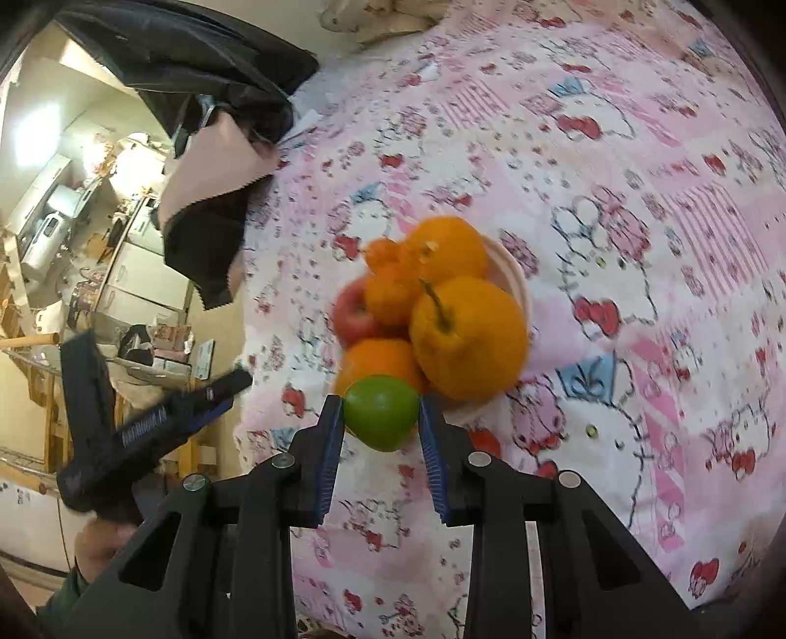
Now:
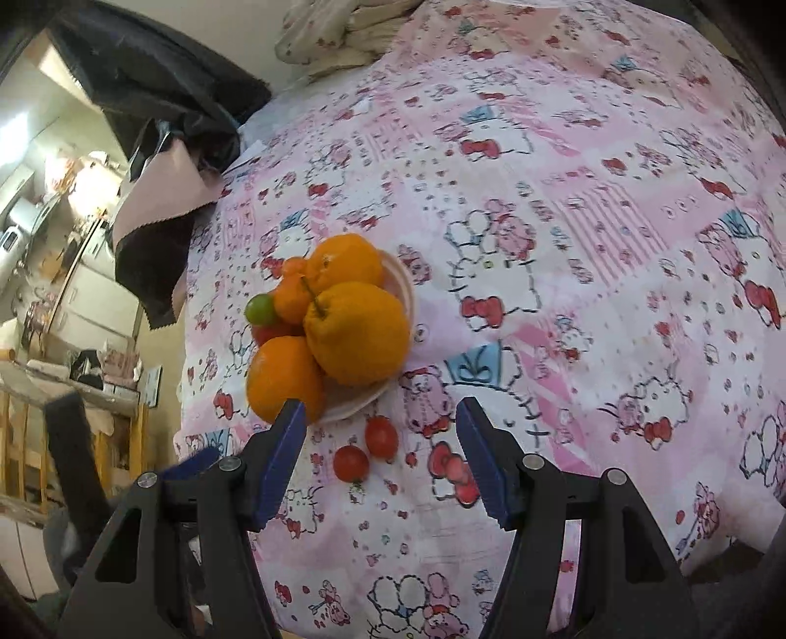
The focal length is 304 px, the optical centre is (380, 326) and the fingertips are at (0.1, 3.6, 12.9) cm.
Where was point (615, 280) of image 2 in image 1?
[724, 296]
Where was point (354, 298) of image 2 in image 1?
[479, 306]
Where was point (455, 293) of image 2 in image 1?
[566, 292]
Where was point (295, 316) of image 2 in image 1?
[394, 316]
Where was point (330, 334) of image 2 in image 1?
[455, 350]
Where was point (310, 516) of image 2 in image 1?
[394, 530]
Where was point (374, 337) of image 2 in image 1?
[498, 350]
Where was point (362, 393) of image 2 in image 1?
[468, 404]
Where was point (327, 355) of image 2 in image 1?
[444, 370]
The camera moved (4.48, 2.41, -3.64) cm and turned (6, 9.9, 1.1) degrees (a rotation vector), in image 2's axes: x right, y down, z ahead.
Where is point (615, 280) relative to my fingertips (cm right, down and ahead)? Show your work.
Match in image 1: (724, 296)
Lens distortion: too large to triangulate
Depth ≈ 19.3 cm
Right of the camera ≈ 19.4 cm
Down from the camera ≈ -3.8 cm
From the fingertips = (right, down, depth) - fingertips = (19.4, -3.8, 19.3) - (0.1, 3.6, 12.9) = (19.3, -7.4, 6.4) cm
Between the fingers? no
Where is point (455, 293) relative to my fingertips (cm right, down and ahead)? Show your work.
Match in image 1: (566, 292)
Lens distortion: too large to triangulate
Depth ≈ 27.8 cm
Right of the camera ≈ 7.0 cm
Down from the camera ≈ -3.1 cm
From the fingertips = (right, down, depth) - fingertips = (7.0, -3.1, 27.8) - (0.1, 3.6, 12.9) = (6.9, -6.7, 14.9) cm
Between the fingers? no
